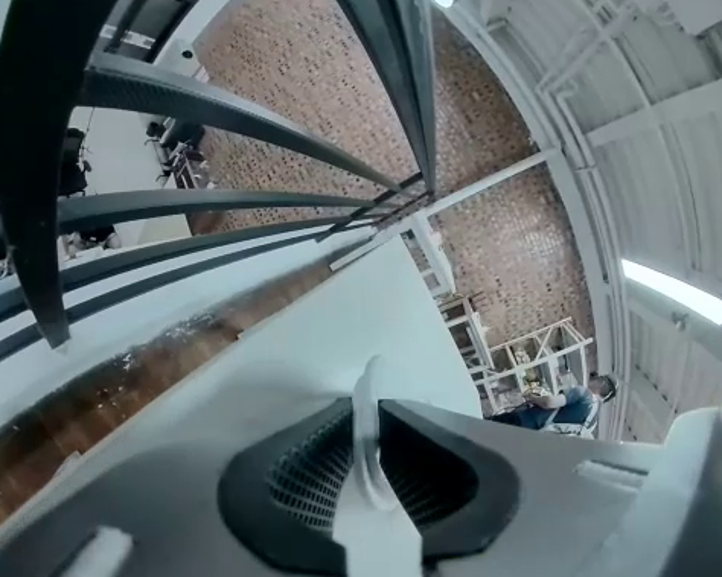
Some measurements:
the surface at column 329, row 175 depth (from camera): 2.9 m
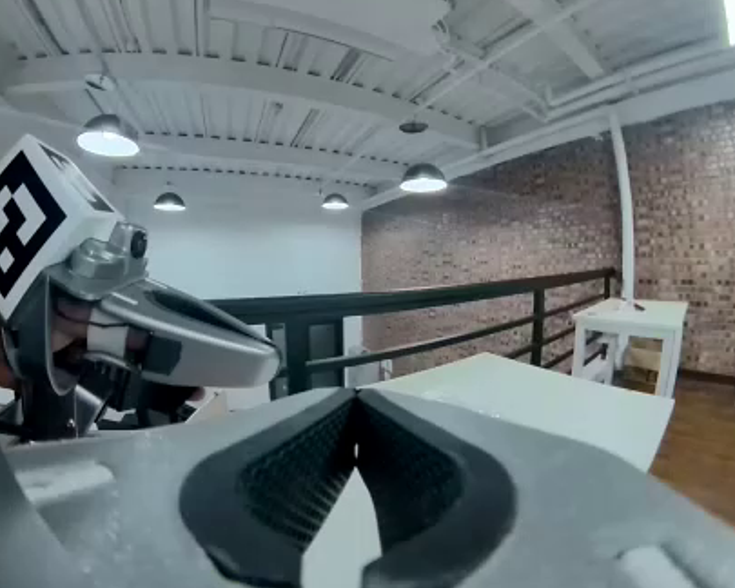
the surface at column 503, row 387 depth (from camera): 0.6 m
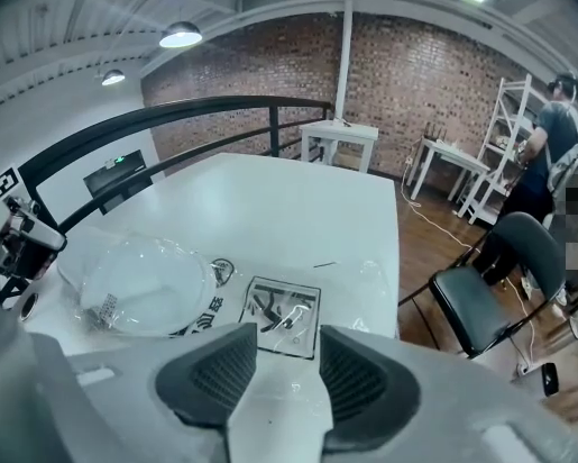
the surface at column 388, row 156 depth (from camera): 2.2 m
